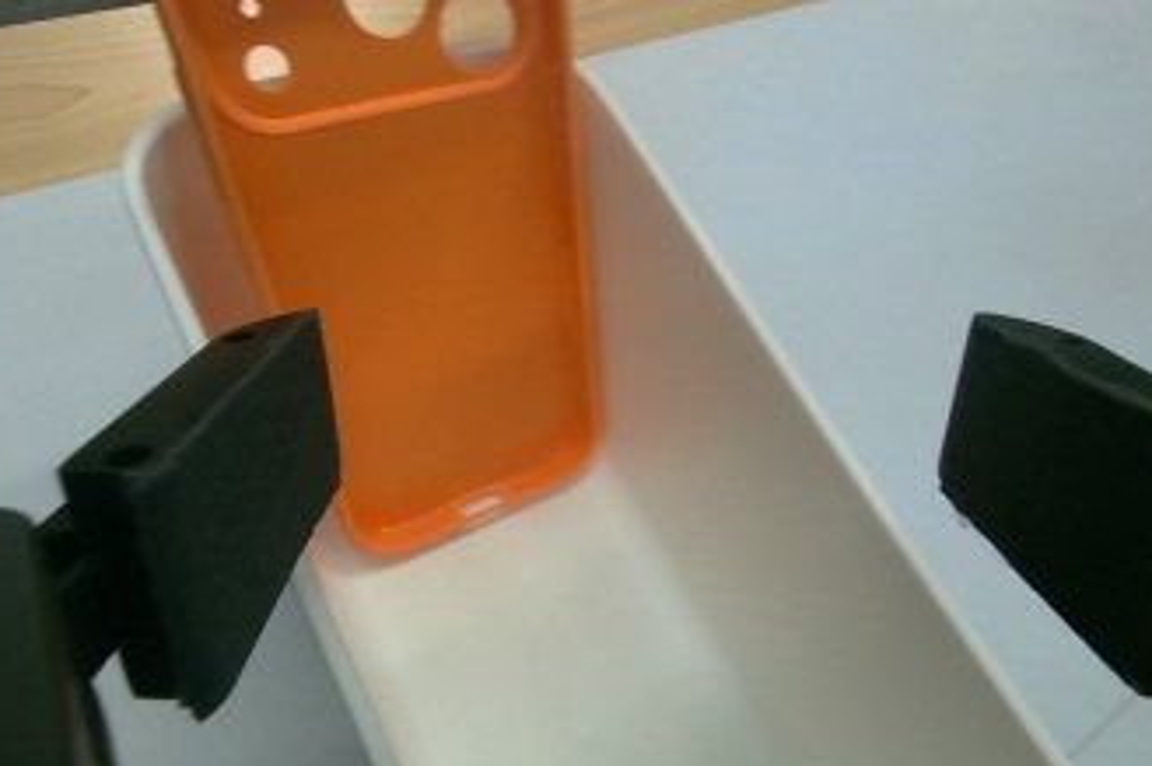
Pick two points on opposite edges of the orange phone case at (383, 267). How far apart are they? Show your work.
Physical size ≈ 7.5 cm
Edges: (255, 280), (586, 248)
Size in pixels = sqrt((586 - 255)^2 + (280 - 248)^2) = 333 px
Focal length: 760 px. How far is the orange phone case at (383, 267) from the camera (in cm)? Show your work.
Depth = focal length * physical size / size in pixels = 760 * 7.5 / 333 = 17.1 cm
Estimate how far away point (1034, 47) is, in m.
0.382
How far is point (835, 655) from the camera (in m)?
0.164
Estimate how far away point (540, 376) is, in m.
0.201
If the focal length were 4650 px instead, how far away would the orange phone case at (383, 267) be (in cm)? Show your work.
Depth = focal length * physical size / size in pixels = 4650 * 7.5 / 333 = 104.7 cm
